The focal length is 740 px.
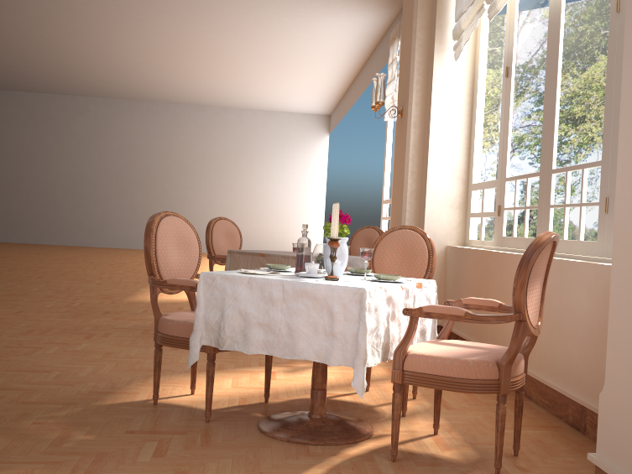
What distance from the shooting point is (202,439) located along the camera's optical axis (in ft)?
10.1

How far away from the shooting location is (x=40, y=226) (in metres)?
20.1

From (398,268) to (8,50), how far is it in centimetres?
1320

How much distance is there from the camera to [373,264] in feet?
13.6

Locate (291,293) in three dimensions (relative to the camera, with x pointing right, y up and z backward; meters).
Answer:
(-0.09, -0.22, -2.94)

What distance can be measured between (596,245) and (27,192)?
18731 millimetres

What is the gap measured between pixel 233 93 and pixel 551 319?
49.7 ft

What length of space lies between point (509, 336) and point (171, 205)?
16.7 meters

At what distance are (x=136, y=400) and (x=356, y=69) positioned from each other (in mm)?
11621

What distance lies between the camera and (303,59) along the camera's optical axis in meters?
14.0

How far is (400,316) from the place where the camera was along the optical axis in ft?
10.1

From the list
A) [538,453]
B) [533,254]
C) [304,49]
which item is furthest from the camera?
[304,49]

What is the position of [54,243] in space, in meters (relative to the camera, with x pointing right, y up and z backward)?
(-6.92, -0.17, -20.14)

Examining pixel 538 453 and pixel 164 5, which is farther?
pixel 164 5

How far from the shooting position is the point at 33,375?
13.6 feet

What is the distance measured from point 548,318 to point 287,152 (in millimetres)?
17017

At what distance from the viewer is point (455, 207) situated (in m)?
6.12

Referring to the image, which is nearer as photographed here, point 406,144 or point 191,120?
point 406,144

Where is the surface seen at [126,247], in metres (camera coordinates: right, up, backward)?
(-5.09, -0.29, -20.29)

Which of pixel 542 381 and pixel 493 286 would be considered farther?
pixel 493 286

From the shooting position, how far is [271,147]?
20.5 m

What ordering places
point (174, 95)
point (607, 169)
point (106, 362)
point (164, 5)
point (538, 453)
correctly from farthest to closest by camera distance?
1. point (174, 95)
2. point (164, 5)
3. point (106, 362)
4. point (607, 169)
5. point (538, 453)

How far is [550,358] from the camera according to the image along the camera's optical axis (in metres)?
3.85
